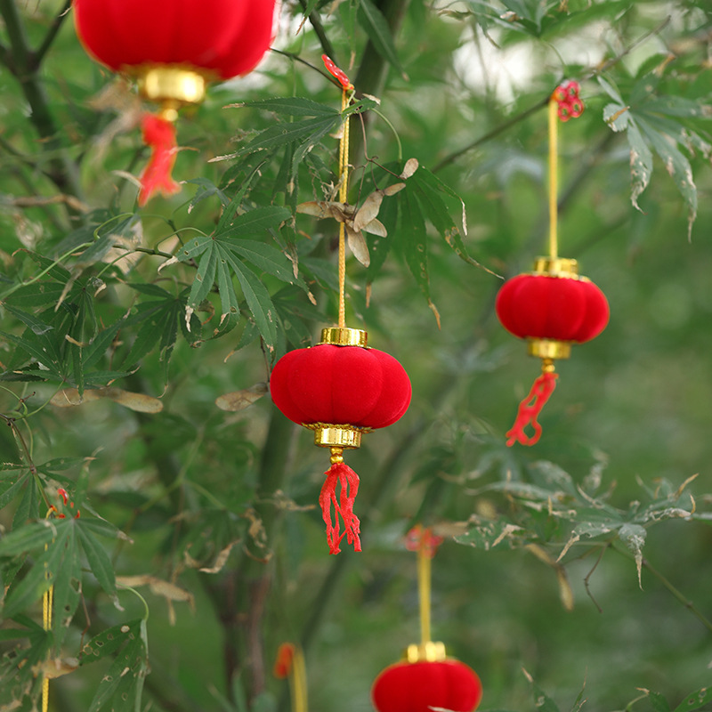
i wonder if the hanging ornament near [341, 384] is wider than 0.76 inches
yes

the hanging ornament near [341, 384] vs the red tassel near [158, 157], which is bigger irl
hanging ornament

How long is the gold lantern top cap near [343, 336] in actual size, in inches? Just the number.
0.6

